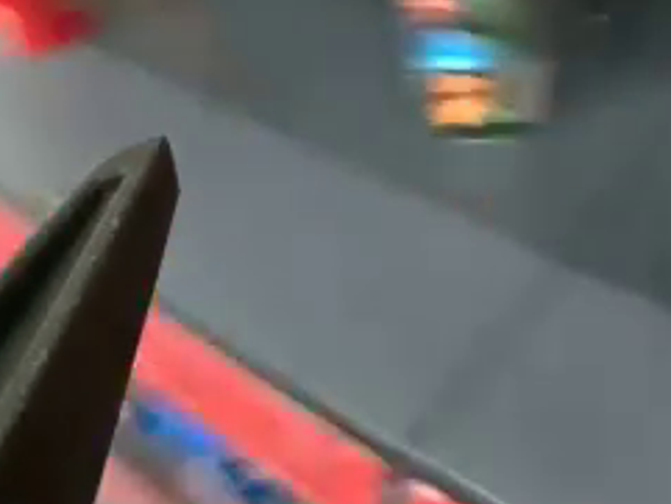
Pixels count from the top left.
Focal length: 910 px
From the viewpoint of this photo, the surface at 368,235 is 456mm away.
From the lens, the surface at 580,252 is about 420mm away.
The vector from the surface at 580,252 to the surface at 449,187 has a length of 80mm.
The surface at 627,54 and the surface at 666,416 differ in depth, and the closer of them is the surface at 666,416.
The actual distance between the surface at 666,416 and the surface at 368,235 is close to 171mm.
From the camera, the surface at 215,93 is more distant than the surface at 449,187 by 93mm.
The depth of the surface at 561,432 is 362mm.
